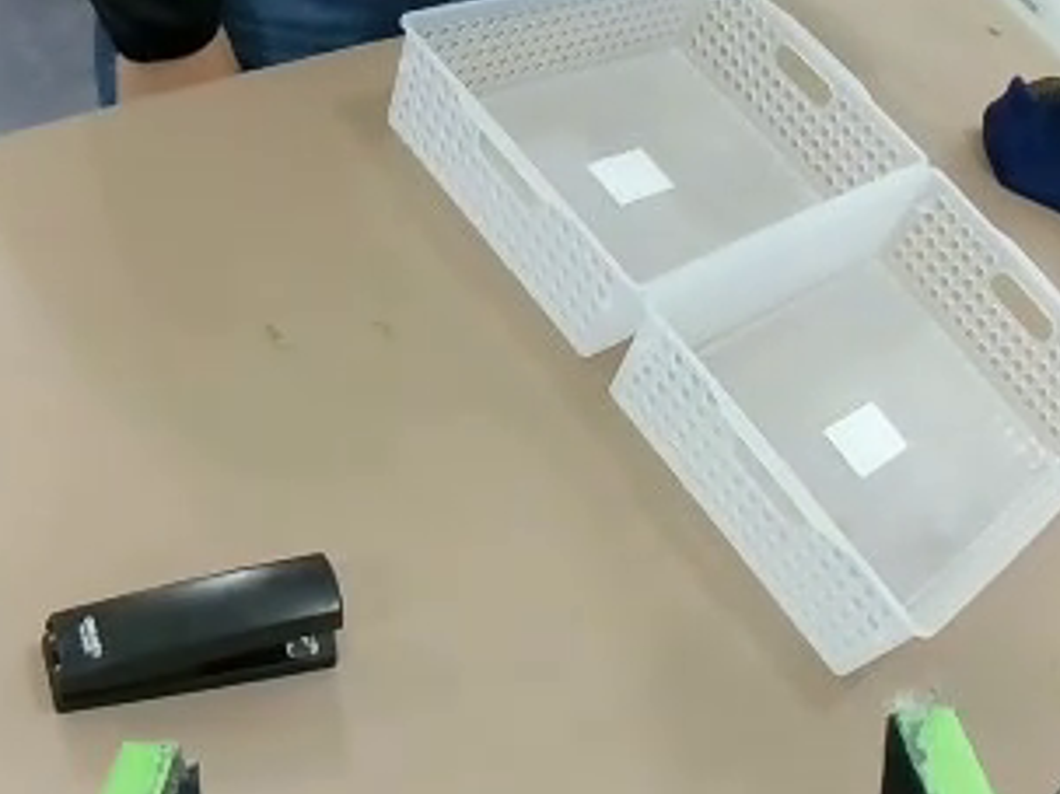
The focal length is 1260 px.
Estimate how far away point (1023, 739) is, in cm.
62.7
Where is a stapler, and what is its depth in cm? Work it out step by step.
Pixel: (190, 634)
Edges: (43, 659), (340, 607)
Size in pixels = √((340 − 43)² + (659 − 607)²) = 302 px
Actual size ≈ 11.5 cm
Depth = focal length × actual size / size in pixels = 1260 × 11.5 / 302 = 48.0 cm
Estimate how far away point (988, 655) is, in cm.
65.2
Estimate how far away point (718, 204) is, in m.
0.79
